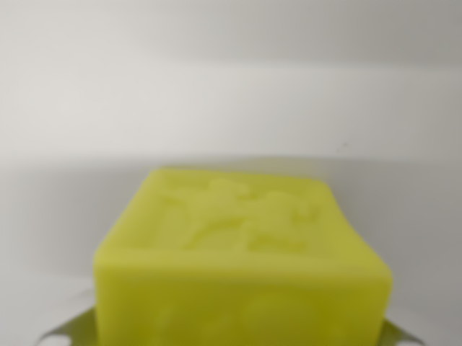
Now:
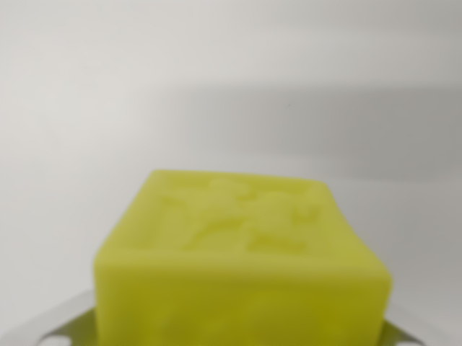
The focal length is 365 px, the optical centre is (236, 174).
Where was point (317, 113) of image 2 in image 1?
[404, 163]
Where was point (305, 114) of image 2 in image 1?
[378, 165]
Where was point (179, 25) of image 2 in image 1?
out of view
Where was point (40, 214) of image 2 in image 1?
out of view
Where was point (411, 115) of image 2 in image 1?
out of view
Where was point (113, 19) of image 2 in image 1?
out of view
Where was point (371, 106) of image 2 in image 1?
out of view
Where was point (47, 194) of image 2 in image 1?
out of view
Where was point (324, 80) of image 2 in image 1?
[422, 94]
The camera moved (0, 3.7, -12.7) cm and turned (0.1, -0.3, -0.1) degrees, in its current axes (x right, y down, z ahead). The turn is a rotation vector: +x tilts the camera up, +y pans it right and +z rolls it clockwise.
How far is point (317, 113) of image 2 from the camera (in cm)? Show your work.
Match in image 1: (404, 163)
Lens distortion: small
Corrected for the turn = (404, 163) rotated by (-0.1, 0.3, 0.1) degrees = (406, 164)
Disparity in x = 406 − 317 = 89 px
Pixels from centre = 406 − 236 = 170 px
Depth = (focal length × move right − pixels from centre × move ahead) / disparity = (365 × 0 − 170 × (-12.7)) / 89 = (0 − (-2159)) / 89 = 2159 / 89 = 24.3 cm
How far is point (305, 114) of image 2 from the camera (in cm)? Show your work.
Match in image 1: (378, 165)
Lens distortion: small
Corrected for the turn = (378, 165) rotated by (-0.1, 0.3, 0.1) degrees = (380, 166)
Disparity in x = 380 − 305 = 75 px
Pixels from centre = 380 − 236 = 144 px
Depth = (focal length × move right − pixels from centre × move ahead) / disparity = (365 × 0 − 144 × (-12.7)) / 75 = (0 − (-1828.8)) / 75 = 1828.8 / 75 = 24.4 cm
